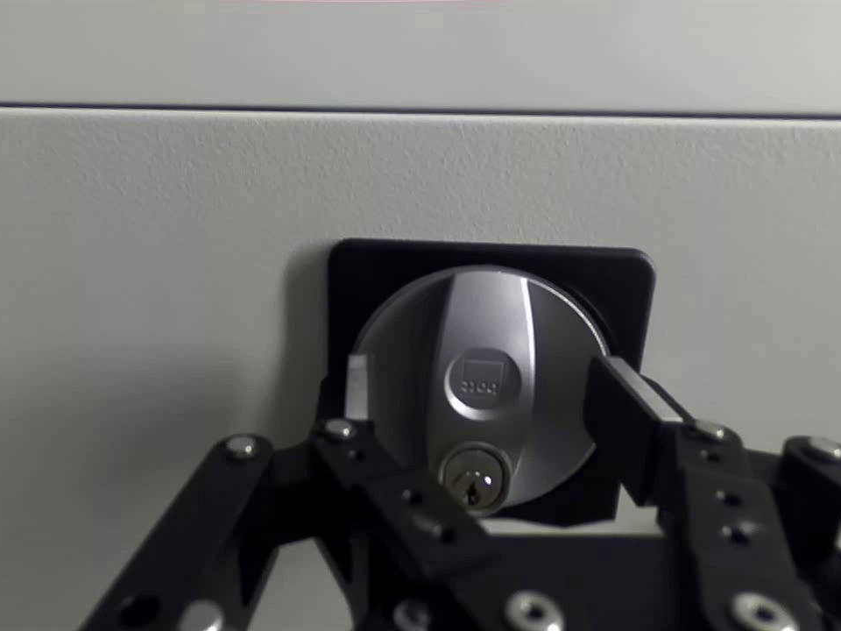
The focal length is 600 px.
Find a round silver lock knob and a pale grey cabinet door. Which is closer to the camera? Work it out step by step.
Round silver lock knob: at (484, 298), depth ≈ 17.1 cm
Pale grey cabinet door: at (75, 263), depth ≈ 19.8 cm
Compare the depths: 17.1 < 19.8
Closer to the camera: round silver lock knob
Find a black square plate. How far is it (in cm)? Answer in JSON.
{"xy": [623, 280], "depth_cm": 17.1}
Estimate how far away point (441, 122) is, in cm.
17.8
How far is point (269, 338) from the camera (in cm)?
19.5
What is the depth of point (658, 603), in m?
0.078
